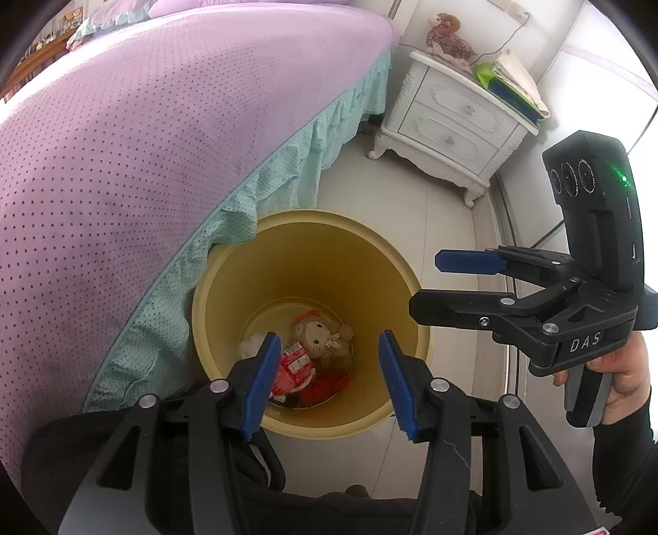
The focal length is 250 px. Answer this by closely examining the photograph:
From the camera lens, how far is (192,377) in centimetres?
25.8

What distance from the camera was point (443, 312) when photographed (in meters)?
0.112

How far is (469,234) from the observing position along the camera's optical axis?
0.846 metres

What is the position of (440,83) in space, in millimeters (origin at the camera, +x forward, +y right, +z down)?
(576, 348, -608)

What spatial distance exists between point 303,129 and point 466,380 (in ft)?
2.291

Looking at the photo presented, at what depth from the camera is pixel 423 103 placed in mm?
664

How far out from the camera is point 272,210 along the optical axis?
0.384 metres

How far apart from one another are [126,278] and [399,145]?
93.9 centimetres

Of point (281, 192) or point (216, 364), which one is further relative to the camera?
point (281, 192)

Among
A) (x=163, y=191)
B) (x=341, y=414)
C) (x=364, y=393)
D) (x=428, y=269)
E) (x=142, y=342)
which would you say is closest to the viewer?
(x=163, y=191)

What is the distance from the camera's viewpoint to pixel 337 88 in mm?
347

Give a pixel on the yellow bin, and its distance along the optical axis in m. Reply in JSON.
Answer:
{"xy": [288, 263], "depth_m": 0.432}

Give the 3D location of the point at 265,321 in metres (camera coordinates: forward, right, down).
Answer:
(0.505, -0.133, 0.096)

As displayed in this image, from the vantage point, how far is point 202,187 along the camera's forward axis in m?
0.162

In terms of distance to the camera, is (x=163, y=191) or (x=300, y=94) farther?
(x=300, y=94)

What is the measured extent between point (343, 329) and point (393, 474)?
371 millimetres

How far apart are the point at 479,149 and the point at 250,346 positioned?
94.3 cm

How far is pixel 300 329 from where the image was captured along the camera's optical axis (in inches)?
19.32
